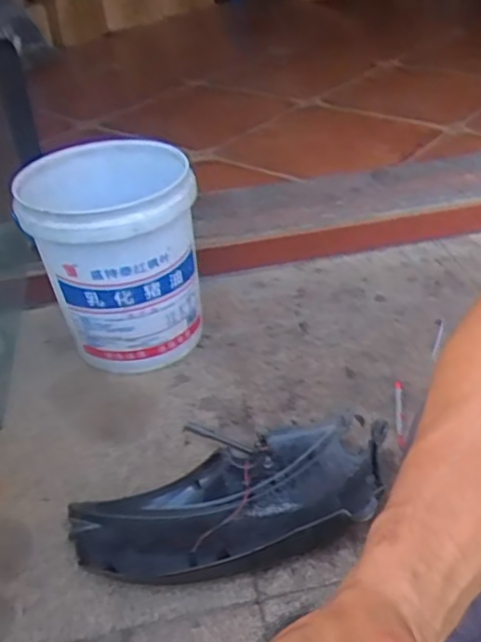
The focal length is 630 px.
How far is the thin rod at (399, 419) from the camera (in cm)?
105.8
